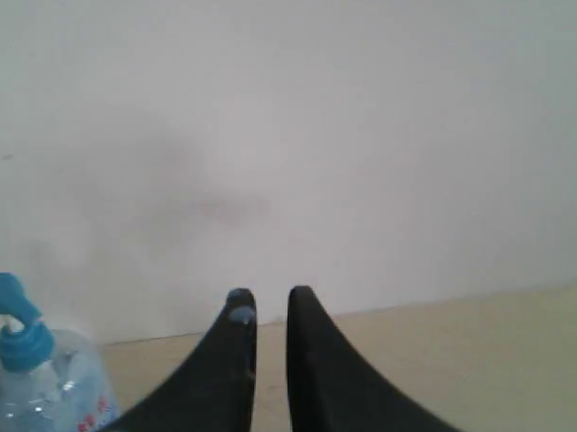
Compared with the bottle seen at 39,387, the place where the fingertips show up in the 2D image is higher.
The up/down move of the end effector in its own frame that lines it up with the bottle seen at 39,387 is 15.8cm down.
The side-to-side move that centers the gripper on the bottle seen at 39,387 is 15.1cm to the left.
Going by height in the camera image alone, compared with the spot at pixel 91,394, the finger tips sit higher.
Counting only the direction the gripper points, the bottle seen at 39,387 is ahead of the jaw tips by 15.0cm.
